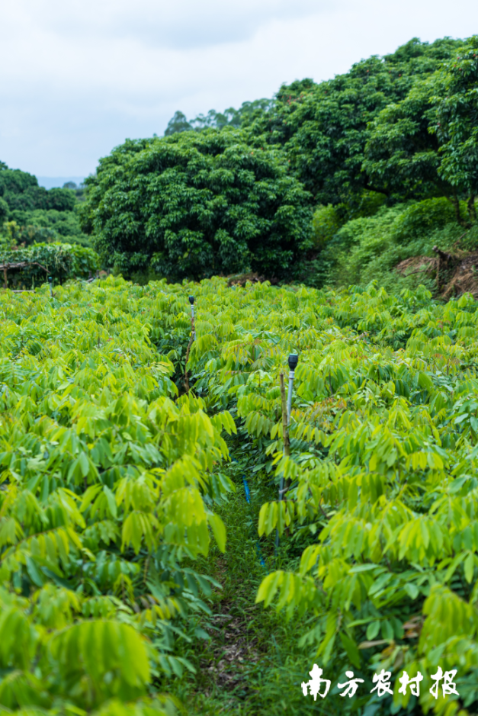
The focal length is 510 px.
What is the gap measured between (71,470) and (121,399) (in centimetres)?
61

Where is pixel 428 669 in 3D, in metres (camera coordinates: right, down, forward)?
(0.69, 1.13, 1.84)

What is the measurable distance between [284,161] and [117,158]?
6.22 m

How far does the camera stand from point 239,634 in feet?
11.4

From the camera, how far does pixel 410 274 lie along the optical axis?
38.0 ft

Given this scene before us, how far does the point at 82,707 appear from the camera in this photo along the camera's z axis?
1518 millimetres

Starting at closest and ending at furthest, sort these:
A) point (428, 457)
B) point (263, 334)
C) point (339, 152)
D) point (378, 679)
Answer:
point (378, 679)
point (428, 457)
point (263, 334)
point (339, 152)

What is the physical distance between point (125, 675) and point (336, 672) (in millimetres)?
1479

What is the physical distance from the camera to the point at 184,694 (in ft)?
9.36

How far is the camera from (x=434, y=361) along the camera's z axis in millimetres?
4482

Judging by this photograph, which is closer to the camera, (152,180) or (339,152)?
(152,180)

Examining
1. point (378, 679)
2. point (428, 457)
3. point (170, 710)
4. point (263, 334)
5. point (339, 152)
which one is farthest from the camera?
point (339, 152)

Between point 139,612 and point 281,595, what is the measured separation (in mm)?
606

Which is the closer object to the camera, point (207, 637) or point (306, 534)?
point (207, 637)

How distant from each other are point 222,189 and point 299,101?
7909 mm

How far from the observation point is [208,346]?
5.43 metres

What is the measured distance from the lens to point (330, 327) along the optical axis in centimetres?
595

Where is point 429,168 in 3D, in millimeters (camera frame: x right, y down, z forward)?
(4927, -4910, 13080)

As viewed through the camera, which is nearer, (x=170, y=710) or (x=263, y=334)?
(x=170, y=710)

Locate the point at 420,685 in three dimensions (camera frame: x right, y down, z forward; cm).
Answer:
(65, 117, 183)

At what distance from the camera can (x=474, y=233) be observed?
1164cm

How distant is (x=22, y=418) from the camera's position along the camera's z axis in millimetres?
3050

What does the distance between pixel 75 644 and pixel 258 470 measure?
3.47m
